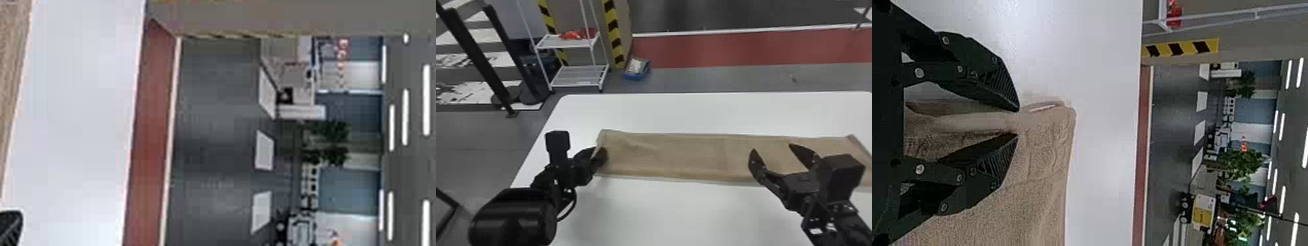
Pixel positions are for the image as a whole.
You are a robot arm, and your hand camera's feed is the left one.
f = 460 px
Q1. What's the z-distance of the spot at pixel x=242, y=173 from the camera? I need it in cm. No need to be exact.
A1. 585 cm

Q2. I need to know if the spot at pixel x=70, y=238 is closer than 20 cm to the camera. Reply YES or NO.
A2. NO

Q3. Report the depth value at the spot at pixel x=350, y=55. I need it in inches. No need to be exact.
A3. 530 in

